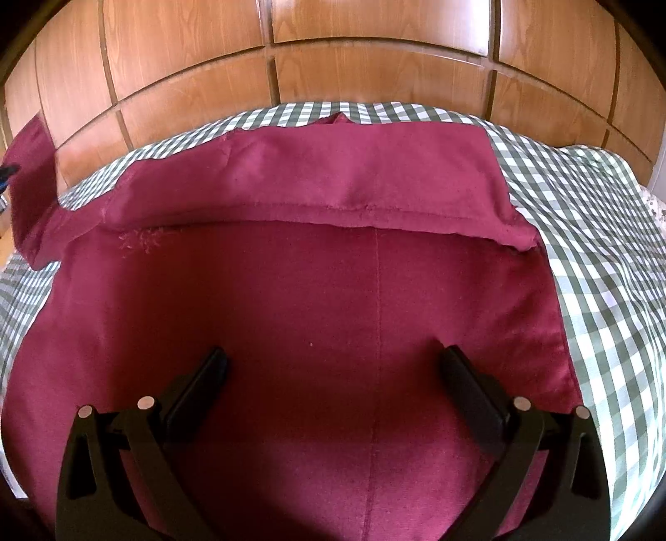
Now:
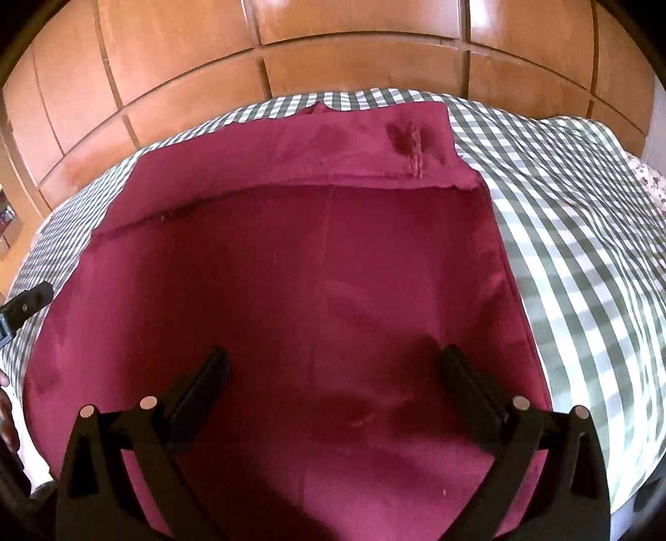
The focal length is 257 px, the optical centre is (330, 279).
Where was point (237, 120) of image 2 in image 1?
[241, 126]
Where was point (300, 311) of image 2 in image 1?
[347, 429]
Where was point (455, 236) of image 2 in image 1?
[522, 314]
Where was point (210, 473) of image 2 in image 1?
on the gripper
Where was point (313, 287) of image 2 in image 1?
[363, 394]
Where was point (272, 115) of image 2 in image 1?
[280, 123]
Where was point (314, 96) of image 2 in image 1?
[329, 105]
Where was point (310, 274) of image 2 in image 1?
[357, 375]
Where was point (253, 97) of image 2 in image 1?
[259, 101]
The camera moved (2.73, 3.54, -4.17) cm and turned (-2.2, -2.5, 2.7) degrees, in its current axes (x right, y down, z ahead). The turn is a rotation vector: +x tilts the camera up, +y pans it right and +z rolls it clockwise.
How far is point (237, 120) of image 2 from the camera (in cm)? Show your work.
In image 1: (241, 126)
Lens distortion: too large to triangulate
Depth ≈ 36.6 cm
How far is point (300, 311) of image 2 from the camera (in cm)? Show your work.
In image 1: (347, 429)
Lens distortion: too large to triangulate
Depth ≈ 12.6 cm
